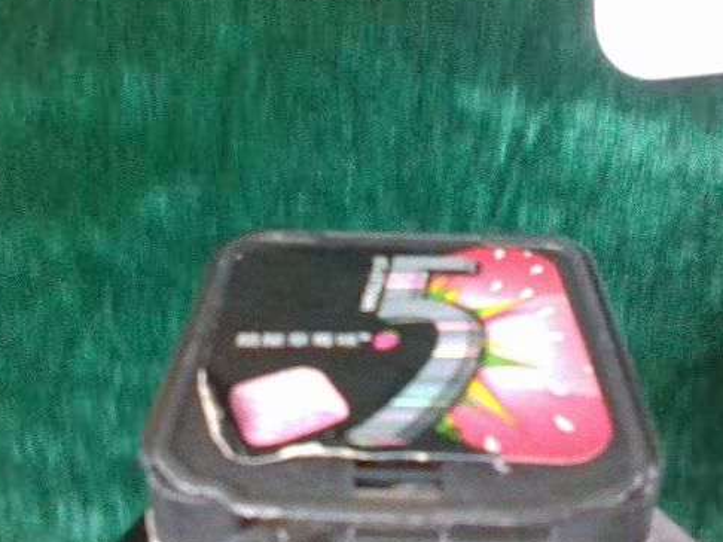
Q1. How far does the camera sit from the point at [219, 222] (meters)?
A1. 0.289

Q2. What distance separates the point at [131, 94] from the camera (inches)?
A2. 11.0

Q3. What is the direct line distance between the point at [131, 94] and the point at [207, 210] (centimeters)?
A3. 4.2

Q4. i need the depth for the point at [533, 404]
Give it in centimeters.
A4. 7.6

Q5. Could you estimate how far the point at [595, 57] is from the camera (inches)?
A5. 10.4

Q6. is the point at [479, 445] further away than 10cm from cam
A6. no

